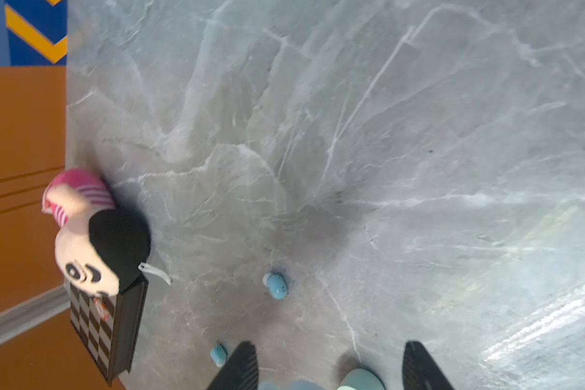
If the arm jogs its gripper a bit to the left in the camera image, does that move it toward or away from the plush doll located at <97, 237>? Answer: toward
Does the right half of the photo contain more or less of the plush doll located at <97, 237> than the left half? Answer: less
